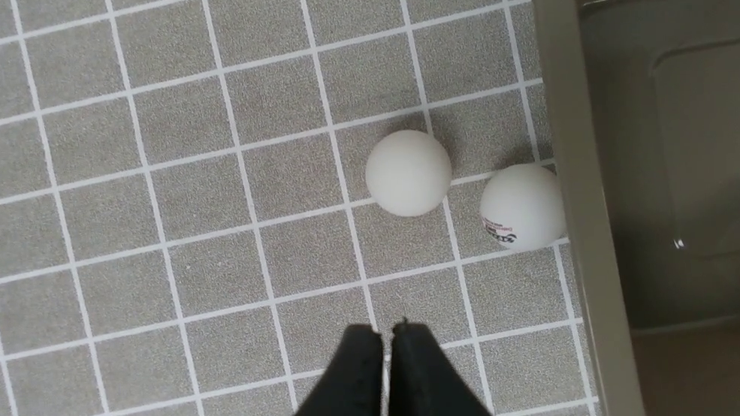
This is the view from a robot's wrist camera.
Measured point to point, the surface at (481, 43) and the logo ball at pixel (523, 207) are 8.7 centimeters apart.
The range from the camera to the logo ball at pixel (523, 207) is 29.3 centimeters.
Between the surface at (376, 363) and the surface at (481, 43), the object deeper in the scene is the surface at (481, 43).
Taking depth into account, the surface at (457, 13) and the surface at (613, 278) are 15.6 centimeters apart.
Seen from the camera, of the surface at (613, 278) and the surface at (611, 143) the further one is the surface at (611, 143).
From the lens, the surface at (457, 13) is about 32.9 centimeters away.
